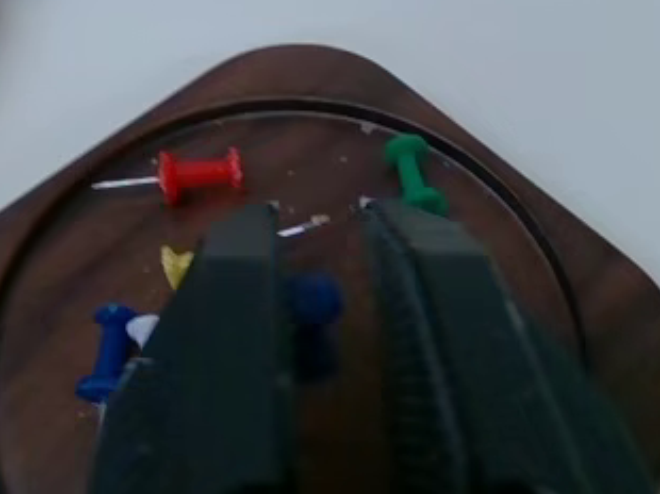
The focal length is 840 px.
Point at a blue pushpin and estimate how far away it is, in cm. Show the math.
Location: (113, 346)
Edges: (96, 404), (120, 304)
Apparent size = sqrt((120 - 96)^2 + (404 - 304)^2) = 103 px
Actual size: about 1.4 cm
Depth = focal length * actual size / apparent size = 840 * 1.4 / 103 = 11.4 cm
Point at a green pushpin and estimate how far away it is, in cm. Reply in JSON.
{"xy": [403, 152], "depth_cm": 13.5}
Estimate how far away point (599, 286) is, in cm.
12.0
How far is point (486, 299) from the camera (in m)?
0.073
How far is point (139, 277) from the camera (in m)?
0.127
